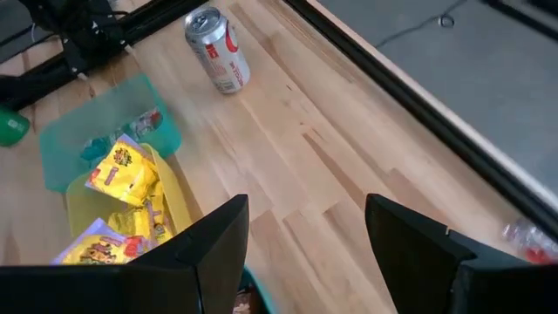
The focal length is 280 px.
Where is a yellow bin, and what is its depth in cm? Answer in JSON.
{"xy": [91, 205], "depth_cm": 38.4}
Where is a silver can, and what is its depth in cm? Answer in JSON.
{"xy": [210, 31], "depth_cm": 37.5}
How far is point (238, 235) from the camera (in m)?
0.088
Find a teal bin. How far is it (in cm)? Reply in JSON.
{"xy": [115, 108], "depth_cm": 46.2}
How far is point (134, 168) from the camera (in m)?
0.372
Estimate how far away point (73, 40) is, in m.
0.539
